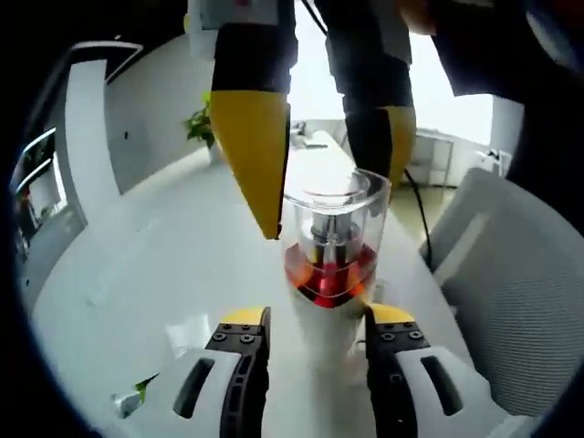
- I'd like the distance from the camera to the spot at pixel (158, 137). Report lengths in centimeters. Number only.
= 176.5
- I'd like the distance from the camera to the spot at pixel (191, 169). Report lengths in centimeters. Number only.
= 80.6
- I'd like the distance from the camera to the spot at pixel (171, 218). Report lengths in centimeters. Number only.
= 39.2
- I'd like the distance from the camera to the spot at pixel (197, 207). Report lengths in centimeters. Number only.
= 42.9
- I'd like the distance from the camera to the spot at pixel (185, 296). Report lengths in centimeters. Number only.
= 21.0
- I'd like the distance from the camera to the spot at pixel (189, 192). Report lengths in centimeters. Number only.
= 53.1
